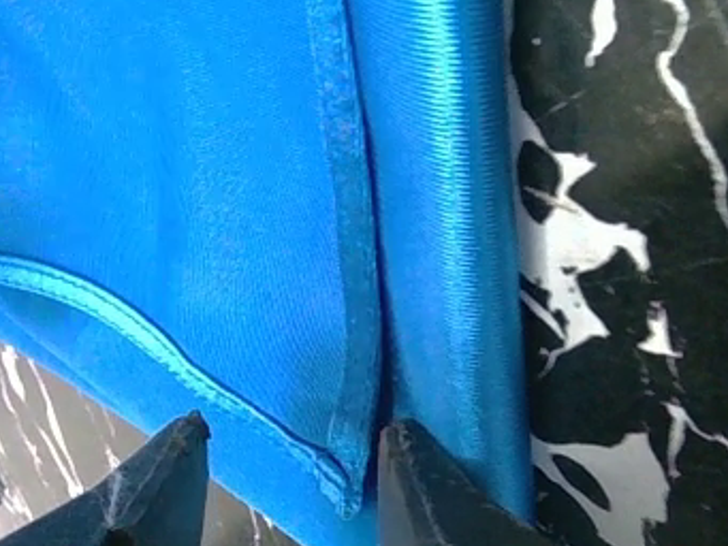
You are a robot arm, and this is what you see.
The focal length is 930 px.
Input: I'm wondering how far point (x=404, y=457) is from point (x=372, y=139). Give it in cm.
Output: Approximately 4.2 centimeters.
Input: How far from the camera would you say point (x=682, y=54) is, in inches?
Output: Approximately 3.5 inches.
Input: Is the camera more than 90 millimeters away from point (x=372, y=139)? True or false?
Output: True.
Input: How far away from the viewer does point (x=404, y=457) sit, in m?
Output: Approximately 0.122 meters.
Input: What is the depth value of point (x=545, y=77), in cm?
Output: Approximately 10.3 centimeters.
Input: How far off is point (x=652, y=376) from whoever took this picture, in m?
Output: Approximately 0.109 meters.
